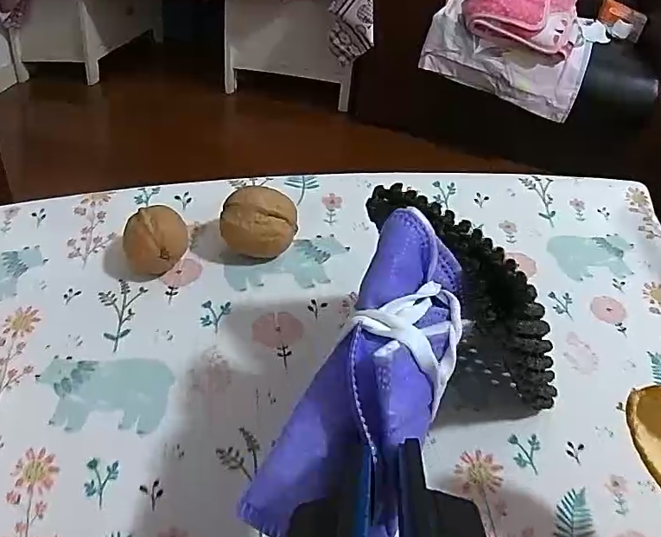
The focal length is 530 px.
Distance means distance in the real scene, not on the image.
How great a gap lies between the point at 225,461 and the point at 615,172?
1316 mm

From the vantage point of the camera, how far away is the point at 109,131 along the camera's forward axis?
1393 millimetres

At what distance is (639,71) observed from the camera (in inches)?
42.12

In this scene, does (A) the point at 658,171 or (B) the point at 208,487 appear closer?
(B) the point at 208,487

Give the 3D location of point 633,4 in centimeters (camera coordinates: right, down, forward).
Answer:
(87.6, -82.6, 127.3)

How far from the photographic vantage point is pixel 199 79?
1.63 metres

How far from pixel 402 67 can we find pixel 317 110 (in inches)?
12.16

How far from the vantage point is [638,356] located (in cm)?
24.4

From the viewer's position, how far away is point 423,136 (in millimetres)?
1364

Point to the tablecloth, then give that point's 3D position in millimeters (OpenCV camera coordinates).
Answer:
(184, 517), at (-55, 89, 174)

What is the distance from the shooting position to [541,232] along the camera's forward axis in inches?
12.21

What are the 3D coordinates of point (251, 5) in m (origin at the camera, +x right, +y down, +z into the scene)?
(-0.230, -0.722, 1.329)

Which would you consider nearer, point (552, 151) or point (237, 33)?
point (552, 151)

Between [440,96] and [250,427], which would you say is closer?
[250,427]

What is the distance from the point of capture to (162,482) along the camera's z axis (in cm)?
18.4

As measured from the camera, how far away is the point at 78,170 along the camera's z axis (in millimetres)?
1250

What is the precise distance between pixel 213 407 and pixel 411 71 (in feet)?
3.96

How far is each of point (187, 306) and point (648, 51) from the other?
4.621 ft
